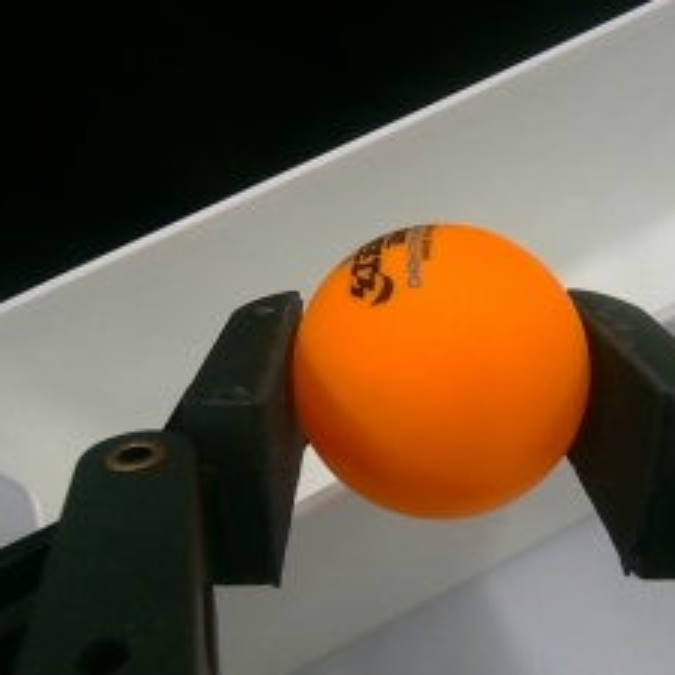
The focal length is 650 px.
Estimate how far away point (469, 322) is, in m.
0.083
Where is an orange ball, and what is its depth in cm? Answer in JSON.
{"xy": [442, 358], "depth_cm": 8.2}
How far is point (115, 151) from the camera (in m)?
0.320
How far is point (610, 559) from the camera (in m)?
0.194
